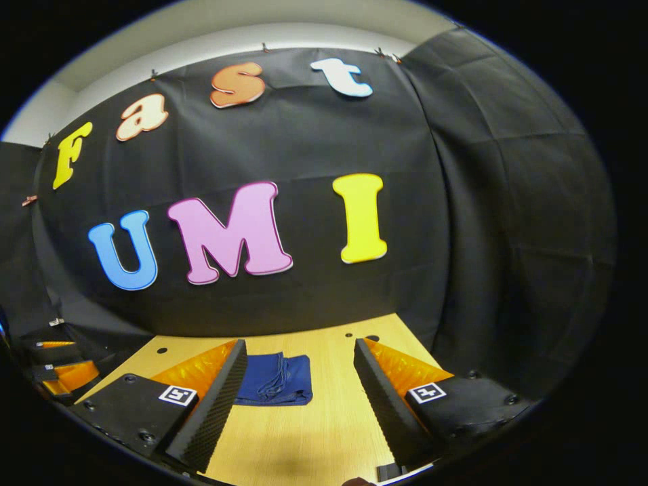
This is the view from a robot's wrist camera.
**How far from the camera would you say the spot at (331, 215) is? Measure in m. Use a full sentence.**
Along the camera's viewing axis, the spot at (331, 215) is 0.68 meters out.

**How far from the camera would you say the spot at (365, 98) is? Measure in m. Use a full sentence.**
Along the camera's viewing axis, the spot at (365, 98) is 0.61 meters out.

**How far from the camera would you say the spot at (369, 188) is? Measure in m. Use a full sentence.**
Along the camera's viewing axis, the spot at (369, 188) is 0.68 meters out.

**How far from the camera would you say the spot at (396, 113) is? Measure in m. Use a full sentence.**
Along the camera's viewing axis, the spot at (396, 113) is 0.64 meters out.

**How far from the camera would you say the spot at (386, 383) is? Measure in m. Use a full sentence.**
Along the camera's viewing axis, the spot at (386, 383) is 0.08 meters out.

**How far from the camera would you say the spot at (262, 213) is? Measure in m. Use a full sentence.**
Along the camera's viewing axis, the spot at (262, 213) is 0.63 meters out.

